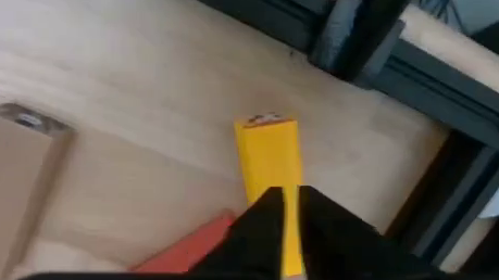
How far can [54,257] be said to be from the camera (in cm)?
15.7

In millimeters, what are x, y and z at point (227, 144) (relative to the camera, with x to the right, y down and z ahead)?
(-9, 2, 144)

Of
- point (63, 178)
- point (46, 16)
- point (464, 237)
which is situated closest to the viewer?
point (46, 16)

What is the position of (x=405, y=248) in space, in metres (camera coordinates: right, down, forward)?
(0.071, 0.049, 0.157)

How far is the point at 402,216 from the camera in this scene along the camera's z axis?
6.39 inches

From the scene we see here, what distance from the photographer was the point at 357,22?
0.365ft

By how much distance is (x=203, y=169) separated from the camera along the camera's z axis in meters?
0.147

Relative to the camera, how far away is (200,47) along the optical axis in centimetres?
13.0

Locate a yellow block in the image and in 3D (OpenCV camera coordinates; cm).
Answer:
(269, 153), at (0.7, 0.5, 12.9)

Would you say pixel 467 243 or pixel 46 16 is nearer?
pixel 46 16

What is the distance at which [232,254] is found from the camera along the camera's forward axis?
63mm

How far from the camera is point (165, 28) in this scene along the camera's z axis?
0.414 feet

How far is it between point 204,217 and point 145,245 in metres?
0.030

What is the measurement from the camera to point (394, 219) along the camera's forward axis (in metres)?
0.165

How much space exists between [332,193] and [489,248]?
0.287ft

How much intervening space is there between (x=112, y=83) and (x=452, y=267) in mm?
185

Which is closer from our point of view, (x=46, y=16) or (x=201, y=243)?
(x=46, y=16)

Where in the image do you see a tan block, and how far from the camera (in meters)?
(5, 186), 0.132 meters

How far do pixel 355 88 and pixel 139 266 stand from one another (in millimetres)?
123

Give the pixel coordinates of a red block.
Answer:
(187, 251)
